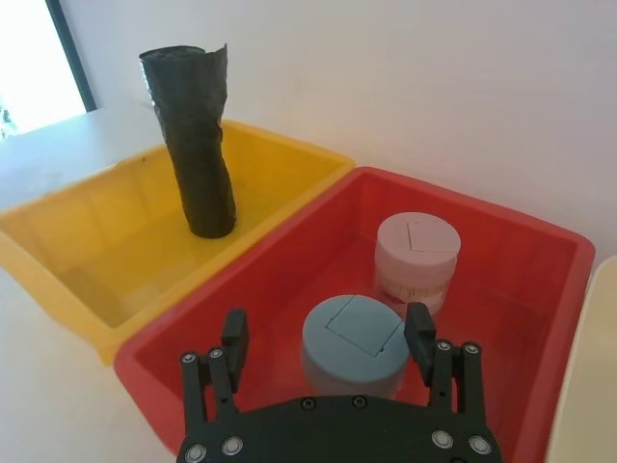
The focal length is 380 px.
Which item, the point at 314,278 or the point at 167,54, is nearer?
the point at 167,54

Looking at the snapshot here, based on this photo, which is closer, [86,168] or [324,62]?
[324,62]

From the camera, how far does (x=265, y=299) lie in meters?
0.261

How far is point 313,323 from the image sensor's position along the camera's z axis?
0.176 meters

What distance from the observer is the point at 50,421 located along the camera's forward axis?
0.756ft

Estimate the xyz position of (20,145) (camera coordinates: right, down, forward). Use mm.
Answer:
(-429, -128, 555)

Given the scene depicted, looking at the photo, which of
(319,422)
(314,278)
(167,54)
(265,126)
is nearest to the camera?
(319,422)

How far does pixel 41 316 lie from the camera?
0.290 meters

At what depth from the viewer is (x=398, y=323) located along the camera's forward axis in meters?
0.178

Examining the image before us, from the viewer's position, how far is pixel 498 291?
0.288 m

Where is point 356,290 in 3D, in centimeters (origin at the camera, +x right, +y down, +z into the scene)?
(3.6, 4.7, 30.1)

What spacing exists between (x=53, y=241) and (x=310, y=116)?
0.273 m

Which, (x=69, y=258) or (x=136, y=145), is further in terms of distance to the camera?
(x=136, y=145)

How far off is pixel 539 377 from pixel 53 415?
0.274 metres

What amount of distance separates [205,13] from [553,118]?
1.255 ft

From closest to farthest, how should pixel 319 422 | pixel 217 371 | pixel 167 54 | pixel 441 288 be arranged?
pixel 319 422 < pixel 217 371 < pixel 441 288 < pixel 167 54

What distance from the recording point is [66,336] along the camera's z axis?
0.907 ft

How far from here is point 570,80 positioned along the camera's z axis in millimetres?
254

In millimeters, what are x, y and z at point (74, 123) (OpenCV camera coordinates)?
(-379, -174, 604)

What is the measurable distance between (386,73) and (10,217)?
326 millimetres

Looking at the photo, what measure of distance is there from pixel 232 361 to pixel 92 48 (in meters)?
0.724

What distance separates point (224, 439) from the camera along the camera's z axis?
102 mm

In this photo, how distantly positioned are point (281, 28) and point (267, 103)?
0.288 feet
